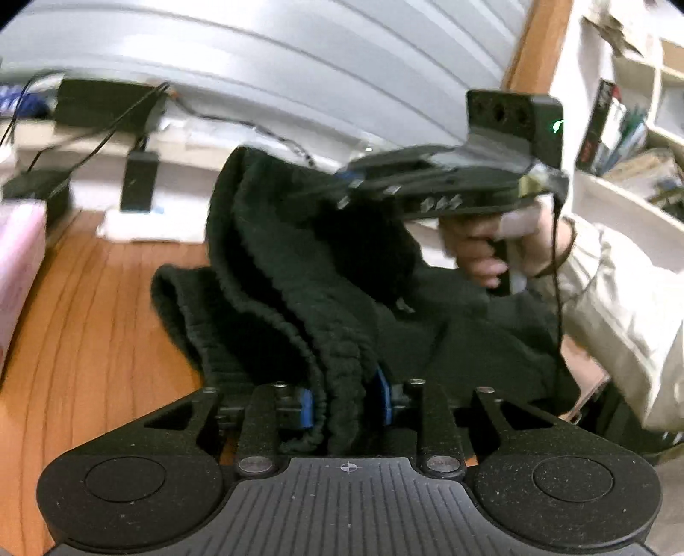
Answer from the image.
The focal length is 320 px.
depth of the spot at (241, 140) = 40.9 cm
depth of the spot at (507, 432) = 6.7 cm
depth of the wooden table near (85, 325) = 16.5 cm
depth of the spot at (150, 226) = 29.1 cm
depth of the spot at (424, 48) = 45.9 cm
depth of the spot at (343, 82) = 44.3 cm
measured distance the spot at (507, 432) to the wooden table near (85, 325) = 24.4 cm
farther of the spot at (506, 128) and the spot at (426, 137) = the spot at (426, 137)
